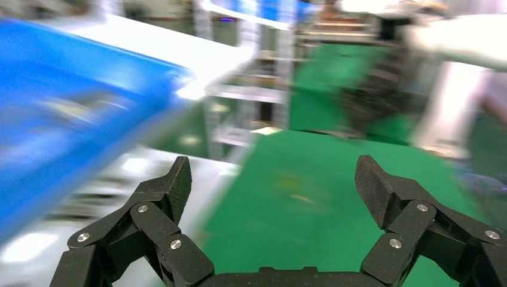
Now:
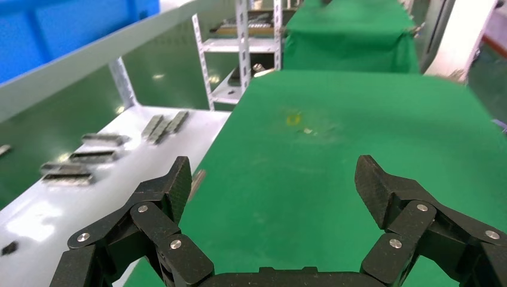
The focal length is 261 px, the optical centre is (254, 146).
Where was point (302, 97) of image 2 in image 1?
[301, 160]
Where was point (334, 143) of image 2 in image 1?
[325, 212]
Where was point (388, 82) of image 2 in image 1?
[380, 151]
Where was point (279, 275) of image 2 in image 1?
on the gripper
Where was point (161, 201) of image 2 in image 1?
on the gripper
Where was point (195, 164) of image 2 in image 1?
[197, 215]
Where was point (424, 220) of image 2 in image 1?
on the gripper
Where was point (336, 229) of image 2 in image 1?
out of view
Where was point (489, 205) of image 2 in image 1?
out of view
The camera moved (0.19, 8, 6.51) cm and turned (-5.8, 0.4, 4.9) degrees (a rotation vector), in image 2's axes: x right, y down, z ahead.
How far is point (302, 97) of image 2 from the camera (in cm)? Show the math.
In image 1: (301, 160)
Lens distortion: small
Corrected for the turn = (301, 160) rotated by (5.8, -0.4, -4.9) degrees = (299, 130)
Parallax in y = 130 - 97 = 33 px
Pixels from centre = 130 - 146 = -16 px
Depth = (focal length × move down - pixels from centre × move ahead) / parallax = (261 × 8 - (-16) × 6.51) / 33 = (2088 - (-104.16)) / 33 = 2192.16 / 33 = 66.4 cm
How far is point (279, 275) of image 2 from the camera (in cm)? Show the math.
In image 1: it moves with the camera, so can't triangulate
Estimated depth ≈ 7.3 cm
